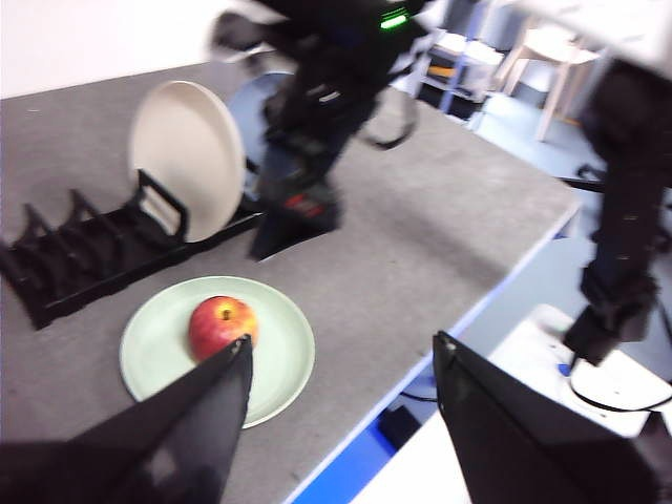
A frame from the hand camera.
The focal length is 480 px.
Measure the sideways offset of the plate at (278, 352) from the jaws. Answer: Left by 0.075 meters.
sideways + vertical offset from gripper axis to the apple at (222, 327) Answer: Left by 0.124 meters, down by 0.170 meters.
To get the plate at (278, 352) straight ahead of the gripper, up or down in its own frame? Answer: Down.
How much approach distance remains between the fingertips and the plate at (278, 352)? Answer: Around 0.358 meters.
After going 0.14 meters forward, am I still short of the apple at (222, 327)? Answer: Yes.
